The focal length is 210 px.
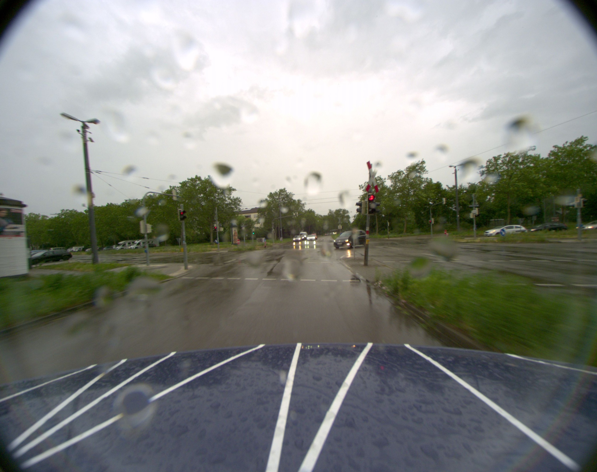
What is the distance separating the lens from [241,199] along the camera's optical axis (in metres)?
49.7

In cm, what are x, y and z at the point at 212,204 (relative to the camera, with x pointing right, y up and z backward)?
(-1786, 701, -4306)

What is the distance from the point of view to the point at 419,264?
31.0 feet

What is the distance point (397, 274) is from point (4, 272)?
18370mm

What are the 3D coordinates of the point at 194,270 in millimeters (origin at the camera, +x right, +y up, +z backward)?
(-5532, -1713, -11050)

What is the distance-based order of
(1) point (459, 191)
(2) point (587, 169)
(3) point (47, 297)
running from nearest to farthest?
(3) point (47, 297) < (2) point (587, 169) < (1) point (459, 191)

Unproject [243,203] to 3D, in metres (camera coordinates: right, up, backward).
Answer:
(-13.09, 8.05, -49.06)

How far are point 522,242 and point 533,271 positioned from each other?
1224 centimetres

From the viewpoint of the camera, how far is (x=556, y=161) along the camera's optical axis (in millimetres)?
32255

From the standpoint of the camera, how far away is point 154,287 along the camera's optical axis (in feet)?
23.6

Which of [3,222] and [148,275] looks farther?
[3,222]

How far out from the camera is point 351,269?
929 cm

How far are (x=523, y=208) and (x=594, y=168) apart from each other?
418 inches

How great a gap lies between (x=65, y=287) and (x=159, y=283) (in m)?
2.34

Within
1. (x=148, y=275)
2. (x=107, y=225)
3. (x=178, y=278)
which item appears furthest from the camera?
(x=107, y=225)

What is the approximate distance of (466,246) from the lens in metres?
15.5

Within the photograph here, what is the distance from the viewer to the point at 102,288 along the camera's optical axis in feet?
18.1

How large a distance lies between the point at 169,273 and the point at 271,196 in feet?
158

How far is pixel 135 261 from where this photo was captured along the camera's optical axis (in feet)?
62.8

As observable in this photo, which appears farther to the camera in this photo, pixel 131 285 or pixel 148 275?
pixel 148 275

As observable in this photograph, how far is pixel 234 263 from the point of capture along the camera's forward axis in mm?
13442

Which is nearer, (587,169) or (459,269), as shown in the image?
(459,269)

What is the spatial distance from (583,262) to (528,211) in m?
50.6
